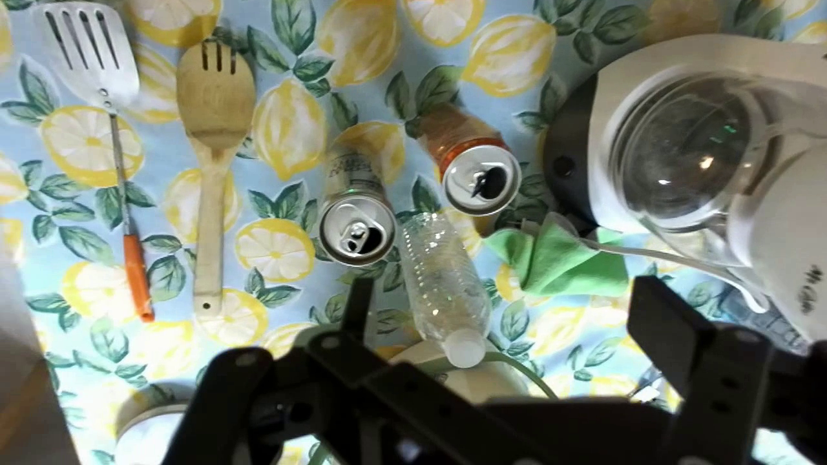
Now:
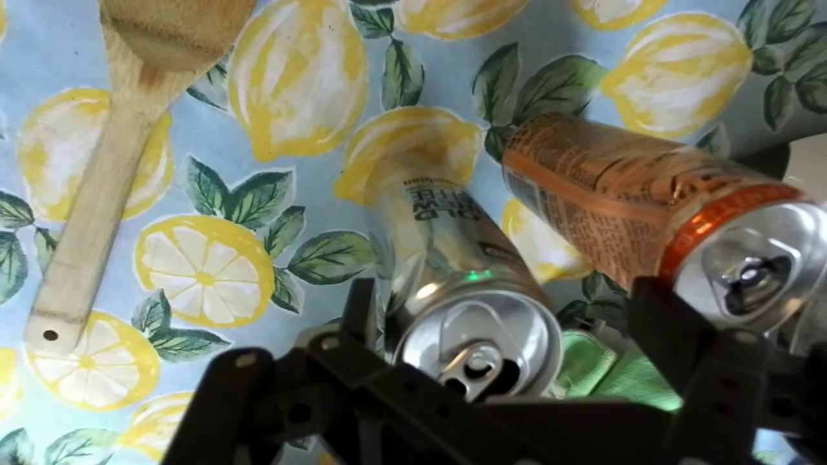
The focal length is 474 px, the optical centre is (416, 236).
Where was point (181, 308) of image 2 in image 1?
[268, 275]
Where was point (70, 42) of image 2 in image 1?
[175, 149]
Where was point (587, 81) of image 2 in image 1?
[453, 77]
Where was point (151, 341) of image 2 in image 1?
[258, 298]
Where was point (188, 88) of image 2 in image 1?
[236, 153]
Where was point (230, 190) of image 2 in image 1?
[273, 201]
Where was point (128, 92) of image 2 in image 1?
[208, 165]
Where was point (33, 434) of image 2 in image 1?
hidden
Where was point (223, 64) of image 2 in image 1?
[249, 136]
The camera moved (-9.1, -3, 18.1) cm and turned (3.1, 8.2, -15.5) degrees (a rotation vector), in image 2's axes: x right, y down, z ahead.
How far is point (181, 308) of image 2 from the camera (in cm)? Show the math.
Same point in image 1: (268, 275)
Lens distortion: small
Corrected for the turn = (268, 275) rotated by (-3.1, -8.2, 15.5) degrees = (180, 251)
Disparity in y = 251 - 308 = -57 px
Pixels from centre = 251 - 236 = 15 px
Depth = (focal length × move down - pixels from centre × move ahead) / disparity = (474 × (-3) - 15 × 18.1) / (-57) = (-1422 - 271.5) / (-57) = -1693.5 / (-57) = 29.7 cm
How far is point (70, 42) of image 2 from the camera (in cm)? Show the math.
Same point in image 1: (175, 149)
Lens distortion: small
Corrected for the turn = (175, 149) rotated by (-3.1, -8.2, 15.5) degrees = (119, 94)
Disparity in y = 94 - 42 = 52 px
Pixels from centre = 94 - 236 = -142 px
Depth = (focal length × move down - pixels from centre × move ahead) / disparity = (474 × (-3) - (-142) × 18.1) / 52 = (-1422 - (-2570.2)) / 52 = 1148.2 / 52 = 22.1 cm
